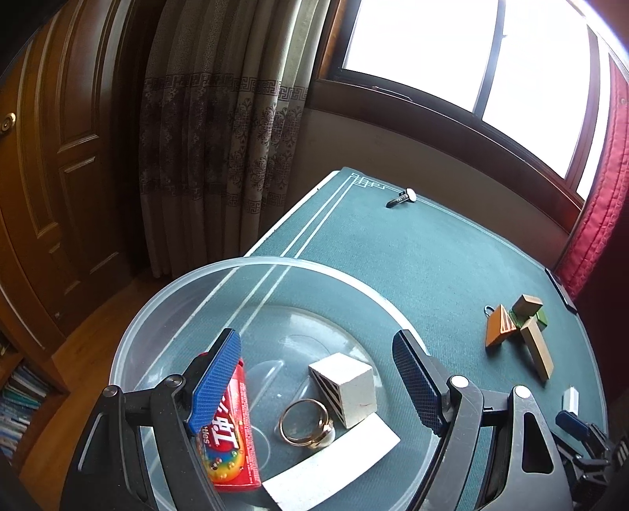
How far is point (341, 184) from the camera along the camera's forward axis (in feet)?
1.574

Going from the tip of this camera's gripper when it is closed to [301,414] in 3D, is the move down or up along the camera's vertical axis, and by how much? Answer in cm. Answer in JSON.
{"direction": "down", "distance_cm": 6.6}

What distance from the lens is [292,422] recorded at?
0.451 ft

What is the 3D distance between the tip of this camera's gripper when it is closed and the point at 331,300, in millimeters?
90

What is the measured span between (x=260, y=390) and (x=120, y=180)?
1.034m

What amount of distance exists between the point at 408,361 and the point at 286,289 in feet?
0.506

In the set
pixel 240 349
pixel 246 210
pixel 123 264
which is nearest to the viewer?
pixel 240 349

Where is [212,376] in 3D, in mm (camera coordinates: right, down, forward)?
(-39, 43, 80)

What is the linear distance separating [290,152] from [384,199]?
0.442m

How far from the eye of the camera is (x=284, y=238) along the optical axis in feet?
0.971

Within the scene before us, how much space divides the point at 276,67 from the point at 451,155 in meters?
0.583

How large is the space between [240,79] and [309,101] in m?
0.245

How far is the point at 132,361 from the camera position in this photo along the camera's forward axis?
0.388 feet

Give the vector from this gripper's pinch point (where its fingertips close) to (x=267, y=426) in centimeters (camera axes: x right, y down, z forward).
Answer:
(-3.1, 7.2, 0.3)

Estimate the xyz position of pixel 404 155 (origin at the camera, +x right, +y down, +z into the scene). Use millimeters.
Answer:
(280, -344, 662)

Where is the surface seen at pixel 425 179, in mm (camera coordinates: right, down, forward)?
(353, -275, 673)

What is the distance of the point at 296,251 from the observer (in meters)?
0.280

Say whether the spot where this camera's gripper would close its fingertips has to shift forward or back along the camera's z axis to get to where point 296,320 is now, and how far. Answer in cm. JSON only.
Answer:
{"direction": "forward", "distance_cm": 7.7}

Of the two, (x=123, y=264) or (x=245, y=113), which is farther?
(x=123, y=264)

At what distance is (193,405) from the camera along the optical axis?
0.062 m

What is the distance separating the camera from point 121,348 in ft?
0.377

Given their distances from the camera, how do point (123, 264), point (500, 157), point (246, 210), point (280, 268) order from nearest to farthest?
point (280, 268)
point (500, 157)
point (246, 210)
point (123, 264)

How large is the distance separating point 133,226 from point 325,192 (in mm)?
957

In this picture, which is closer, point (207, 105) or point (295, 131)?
point (207, 105)

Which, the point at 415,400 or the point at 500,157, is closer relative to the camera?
the point at 415,400

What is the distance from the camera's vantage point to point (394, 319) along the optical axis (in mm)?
188

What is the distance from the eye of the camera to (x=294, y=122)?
0.690 meters
